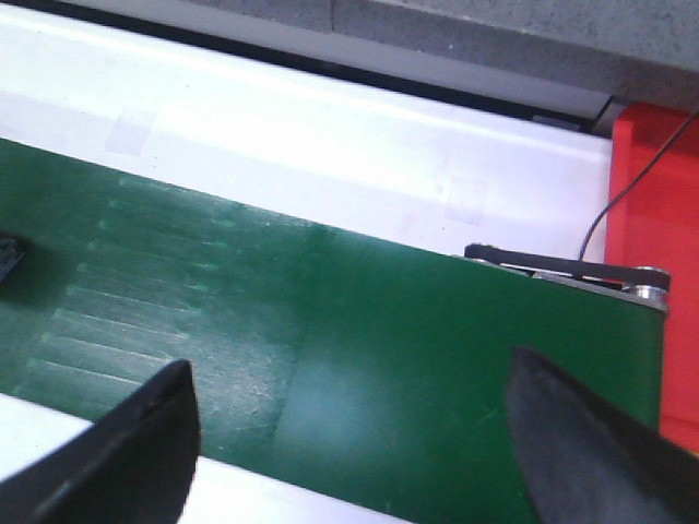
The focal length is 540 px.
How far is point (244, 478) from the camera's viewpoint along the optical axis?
0.341 meters

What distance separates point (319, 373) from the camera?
11.65 inches

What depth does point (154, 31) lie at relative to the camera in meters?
0.488

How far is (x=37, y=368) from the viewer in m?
0.296

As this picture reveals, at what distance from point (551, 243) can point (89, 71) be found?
40.9cm

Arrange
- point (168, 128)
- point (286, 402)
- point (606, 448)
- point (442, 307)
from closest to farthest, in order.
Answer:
point (606, 448) < point (286, 402) < point (442, 307) < point (168, 128)

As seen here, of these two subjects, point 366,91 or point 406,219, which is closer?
point 406,219

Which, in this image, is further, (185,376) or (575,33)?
(575,33)

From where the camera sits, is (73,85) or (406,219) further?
(73,85)

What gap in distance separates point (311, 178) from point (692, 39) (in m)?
0.281

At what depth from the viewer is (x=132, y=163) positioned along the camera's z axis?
1.407 ft

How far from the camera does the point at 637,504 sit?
6.7cm

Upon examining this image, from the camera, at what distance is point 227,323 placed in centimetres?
30.6

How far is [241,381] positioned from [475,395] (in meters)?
0.127

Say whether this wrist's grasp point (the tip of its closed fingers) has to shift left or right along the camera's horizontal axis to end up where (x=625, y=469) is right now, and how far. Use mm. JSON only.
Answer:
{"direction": "right", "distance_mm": 33}

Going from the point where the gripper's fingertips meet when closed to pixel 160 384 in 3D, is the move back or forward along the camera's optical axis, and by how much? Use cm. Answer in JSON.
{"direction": "back", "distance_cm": 1.7}

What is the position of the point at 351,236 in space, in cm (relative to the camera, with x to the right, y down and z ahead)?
(0.3, -0.8, 32.7)

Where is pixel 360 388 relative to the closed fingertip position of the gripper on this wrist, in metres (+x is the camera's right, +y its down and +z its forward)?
(0.005, 0.044, 0.176)

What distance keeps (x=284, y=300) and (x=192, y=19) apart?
0.939 feet

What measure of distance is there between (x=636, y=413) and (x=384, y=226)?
0.664ft

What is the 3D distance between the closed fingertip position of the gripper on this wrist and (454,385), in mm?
191

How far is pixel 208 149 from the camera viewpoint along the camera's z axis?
0.436 metres

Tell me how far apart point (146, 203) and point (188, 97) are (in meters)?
0.158

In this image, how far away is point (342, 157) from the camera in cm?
43.4

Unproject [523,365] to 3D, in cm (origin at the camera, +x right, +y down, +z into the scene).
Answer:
(3.4, 2.2, 10.3)

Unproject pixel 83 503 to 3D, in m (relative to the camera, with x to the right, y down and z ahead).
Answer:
(-0.033, 0.032, 0.068)

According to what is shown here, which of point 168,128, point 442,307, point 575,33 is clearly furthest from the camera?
point 168,128
